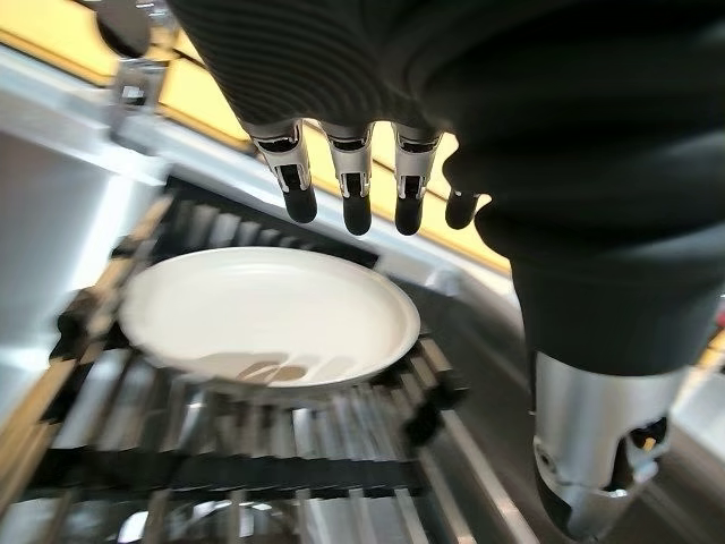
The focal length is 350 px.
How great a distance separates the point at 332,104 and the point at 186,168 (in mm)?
288

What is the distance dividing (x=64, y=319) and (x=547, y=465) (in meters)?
0.203

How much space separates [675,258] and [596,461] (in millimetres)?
45

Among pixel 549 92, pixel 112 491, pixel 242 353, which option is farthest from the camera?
pixel 242 353

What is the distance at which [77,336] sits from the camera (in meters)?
0.172

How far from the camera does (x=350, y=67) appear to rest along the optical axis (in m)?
0.065

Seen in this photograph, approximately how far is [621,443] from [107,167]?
375mm

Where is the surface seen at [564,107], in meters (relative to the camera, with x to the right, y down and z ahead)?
(0.025, -0.024, 0.045)

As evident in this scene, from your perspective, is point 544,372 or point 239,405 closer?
point 544,372

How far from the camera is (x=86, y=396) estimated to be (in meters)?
0.176

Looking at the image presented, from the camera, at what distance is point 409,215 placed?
0.185m

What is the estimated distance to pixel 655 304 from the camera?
5.2 centimetres

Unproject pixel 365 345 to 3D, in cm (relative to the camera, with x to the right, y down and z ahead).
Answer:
(-0.4, 4.1, 27.0)

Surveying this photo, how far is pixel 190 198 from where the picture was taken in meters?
0.313

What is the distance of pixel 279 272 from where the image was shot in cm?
31.9

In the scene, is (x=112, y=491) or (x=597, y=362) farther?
(x=112, y=491)

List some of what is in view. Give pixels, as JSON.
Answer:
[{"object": "plate", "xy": [265, 317]}]

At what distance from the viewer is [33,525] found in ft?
0.457
